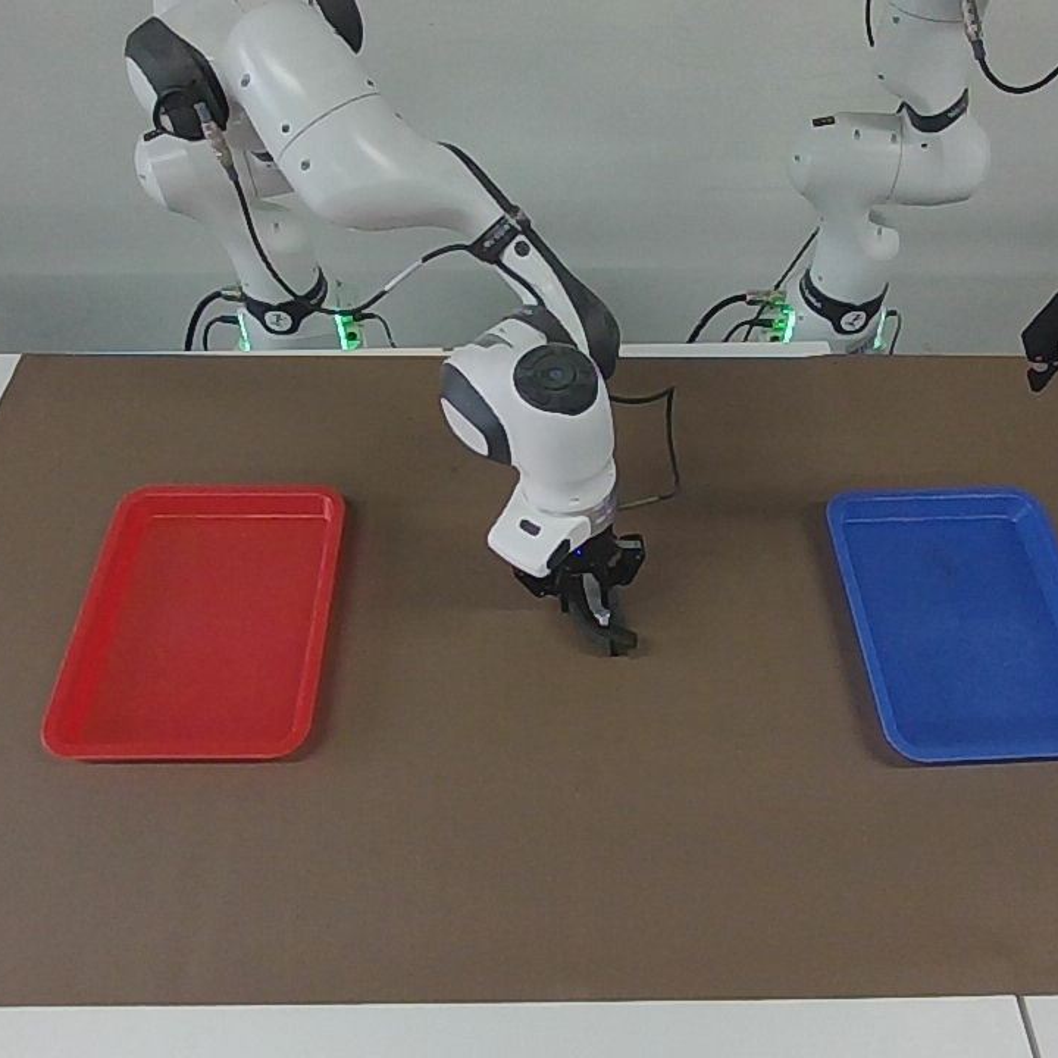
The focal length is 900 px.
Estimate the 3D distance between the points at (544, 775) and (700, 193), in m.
1.28
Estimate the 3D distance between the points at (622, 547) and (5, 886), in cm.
65.9
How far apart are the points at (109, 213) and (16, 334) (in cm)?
41.9
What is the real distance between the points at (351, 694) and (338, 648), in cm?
5.6
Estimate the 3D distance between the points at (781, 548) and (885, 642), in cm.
16.2
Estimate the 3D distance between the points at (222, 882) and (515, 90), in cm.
134.5
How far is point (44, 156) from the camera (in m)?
1.64
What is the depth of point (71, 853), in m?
0.85
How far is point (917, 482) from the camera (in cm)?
111.9
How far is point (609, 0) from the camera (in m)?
1.47
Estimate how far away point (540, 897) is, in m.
0.83
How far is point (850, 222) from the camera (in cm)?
118.7
